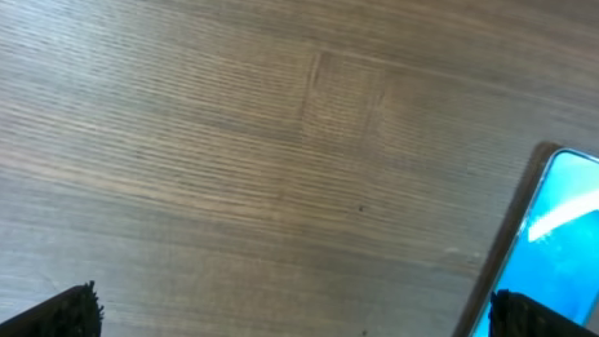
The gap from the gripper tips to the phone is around 22.6 cm.
